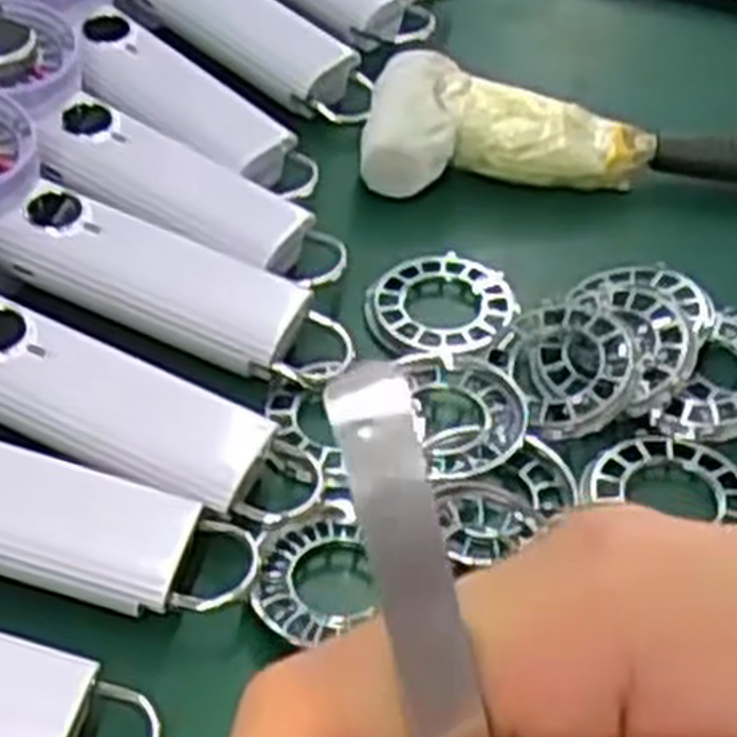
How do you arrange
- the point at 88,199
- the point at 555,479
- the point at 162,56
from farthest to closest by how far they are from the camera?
the point at 162,56
the point at 88,199
the point at 555,479

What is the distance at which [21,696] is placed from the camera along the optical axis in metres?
0.329

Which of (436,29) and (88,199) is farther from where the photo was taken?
(436,29)

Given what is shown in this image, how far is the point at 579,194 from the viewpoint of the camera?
1.815ft

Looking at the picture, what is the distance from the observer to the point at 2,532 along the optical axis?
0.366m

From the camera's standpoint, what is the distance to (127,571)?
36.5 cm

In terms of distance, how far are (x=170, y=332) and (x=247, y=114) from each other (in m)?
0.134

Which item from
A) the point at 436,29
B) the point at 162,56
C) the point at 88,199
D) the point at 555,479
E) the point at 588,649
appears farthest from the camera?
the point at 436,29

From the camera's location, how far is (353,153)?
561mm

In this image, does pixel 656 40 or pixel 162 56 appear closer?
pixel 162 56

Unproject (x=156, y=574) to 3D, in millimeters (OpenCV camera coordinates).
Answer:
(-63, 61, 364)

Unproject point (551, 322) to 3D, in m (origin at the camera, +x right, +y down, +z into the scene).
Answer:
(0.068, -0.017, 0.465)

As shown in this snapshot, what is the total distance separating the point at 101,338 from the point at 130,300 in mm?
29

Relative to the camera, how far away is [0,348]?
405mm

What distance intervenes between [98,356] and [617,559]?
300mm

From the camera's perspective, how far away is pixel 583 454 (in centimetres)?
44.7

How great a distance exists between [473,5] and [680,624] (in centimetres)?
58.2

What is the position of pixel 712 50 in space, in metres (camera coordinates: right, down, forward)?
(0.186, -0.172, 0.694)

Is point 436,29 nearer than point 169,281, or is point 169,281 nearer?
point 169,281

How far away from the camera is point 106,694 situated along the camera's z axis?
0.346 metres

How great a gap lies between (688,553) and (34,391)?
300mm

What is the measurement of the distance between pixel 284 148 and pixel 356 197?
1.47 inches

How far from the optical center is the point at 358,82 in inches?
23.15
